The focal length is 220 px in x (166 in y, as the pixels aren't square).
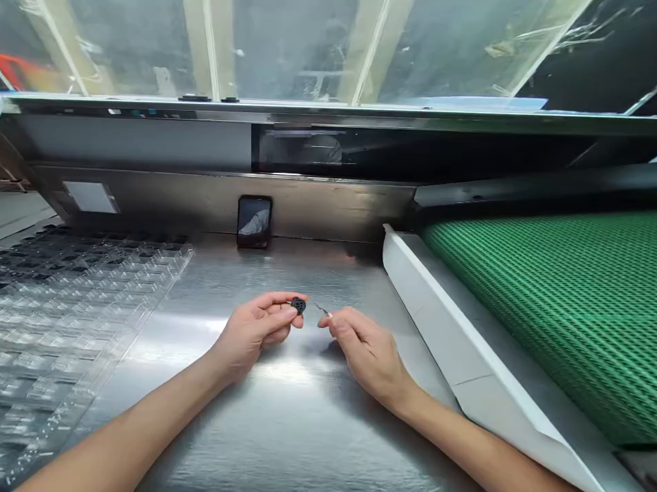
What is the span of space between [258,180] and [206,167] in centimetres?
11.9

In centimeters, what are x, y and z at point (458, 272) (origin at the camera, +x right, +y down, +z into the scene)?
(17.6, 5.0, 38.0)

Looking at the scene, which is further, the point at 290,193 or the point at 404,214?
the point at 404,214

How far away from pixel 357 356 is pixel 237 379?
0.473ft

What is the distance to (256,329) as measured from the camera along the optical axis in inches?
9.22

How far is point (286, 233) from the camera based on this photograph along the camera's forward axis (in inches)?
22.35

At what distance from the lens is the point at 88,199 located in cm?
38.0

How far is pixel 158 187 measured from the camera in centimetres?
41.4

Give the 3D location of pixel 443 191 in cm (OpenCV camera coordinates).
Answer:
(21.9, -14.6, 51.9)

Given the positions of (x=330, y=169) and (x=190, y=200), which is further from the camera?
(x=330, y=169)

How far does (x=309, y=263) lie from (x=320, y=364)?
0.256 metres

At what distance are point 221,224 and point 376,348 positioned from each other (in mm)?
444

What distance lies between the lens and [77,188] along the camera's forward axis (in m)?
0.359

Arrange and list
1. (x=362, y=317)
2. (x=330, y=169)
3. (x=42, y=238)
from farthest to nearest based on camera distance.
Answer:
(x=330, y=169), (x=42, y=238), (x=362, y=317)

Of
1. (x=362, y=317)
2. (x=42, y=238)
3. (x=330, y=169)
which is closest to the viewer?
(x=362, y=317)

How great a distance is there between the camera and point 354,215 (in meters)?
0.547

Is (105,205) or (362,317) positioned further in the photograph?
(105,205)

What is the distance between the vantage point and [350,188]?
48.0 centimetres

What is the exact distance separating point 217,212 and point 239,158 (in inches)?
6.70

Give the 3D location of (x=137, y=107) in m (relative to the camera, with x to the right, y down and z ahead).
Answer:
(-0.214, -0.214, 0.191)

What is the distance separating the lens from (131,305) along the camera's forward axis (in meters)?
0.300

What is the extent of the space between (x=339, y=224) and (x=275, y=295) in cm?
33.6

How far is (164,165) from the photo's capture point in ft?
1.244
